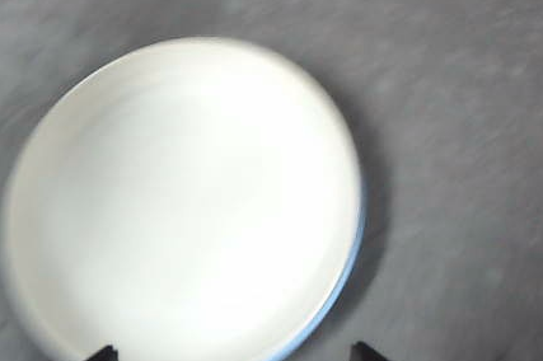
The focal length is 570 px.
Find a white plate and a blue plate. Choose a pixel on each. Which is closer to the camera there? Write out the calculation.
White plate: at (185, 215), depth ≈ 33.5 cm
Blue plate: at (347, 262), depth ≈ 27.5 cm
Depths: 27.5 < 33.5
Closer: blue plate
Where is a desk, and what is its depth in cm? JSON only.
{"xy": [500, 75], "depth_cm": 31.6}
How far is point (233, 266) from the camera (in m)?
0.31
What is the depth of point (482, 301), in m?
0.28
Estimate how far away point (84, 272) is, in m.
0.34
